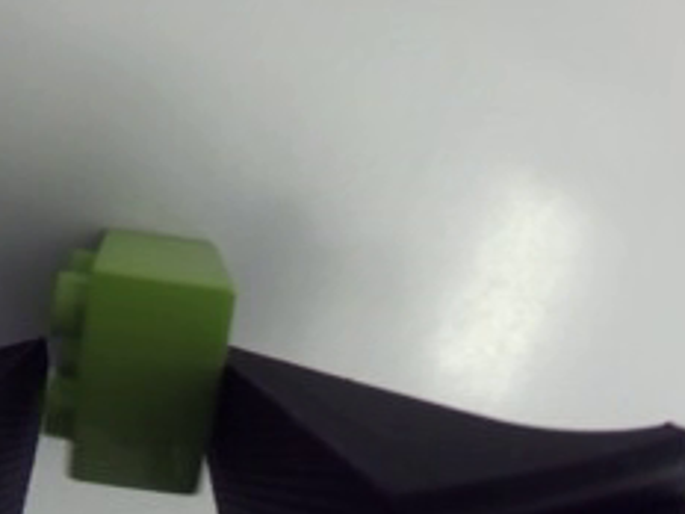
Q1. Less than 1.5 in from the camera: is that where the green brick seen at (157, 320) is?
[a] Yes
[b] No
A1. b

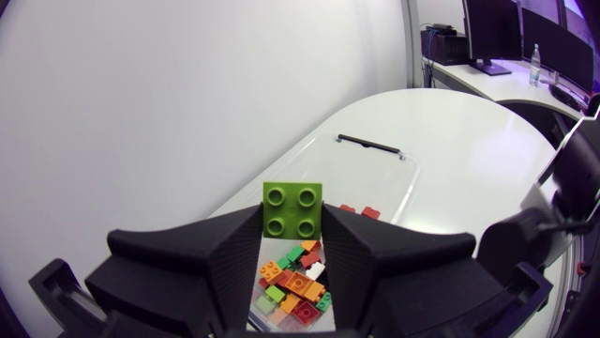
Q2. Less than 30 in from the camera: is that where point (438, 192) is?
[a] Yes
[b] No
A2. a

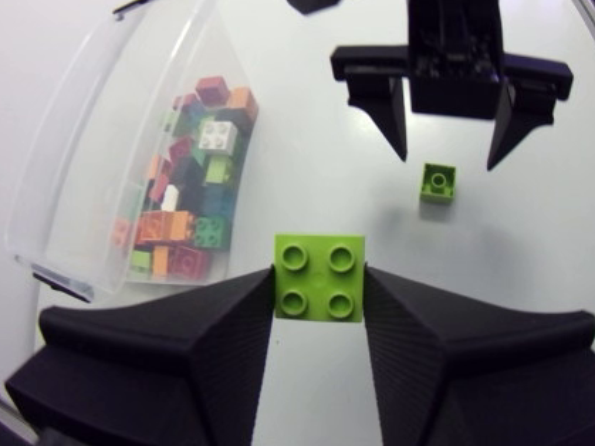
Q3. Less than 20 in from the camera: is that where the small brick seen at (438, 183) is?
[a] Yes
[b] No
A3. a

